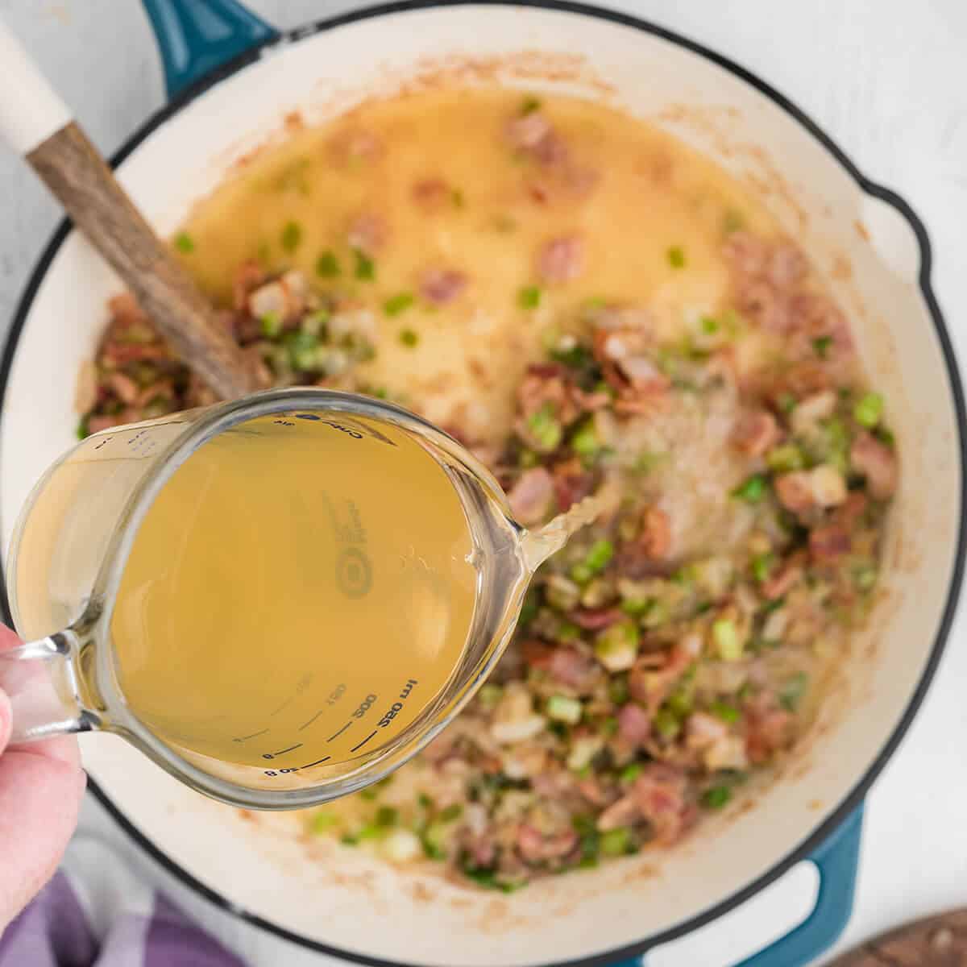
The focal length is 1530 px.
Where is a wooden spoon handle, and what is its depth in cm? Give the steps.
Position in the image: (141, 259)
Edge pixels: (48, 137), (243, 395)
Size in pixels = √((243 − 48)² + (395 − 137)²) = 323 px
Real size ≈ 9.5 cm
Depth = focal length × real size / size in pixels = 1530 × 9.5 / 323 = 45.0 cm
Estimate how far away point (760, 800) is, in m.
0.51
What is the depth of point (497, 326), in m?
0.49
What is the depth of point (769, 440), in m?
0.49
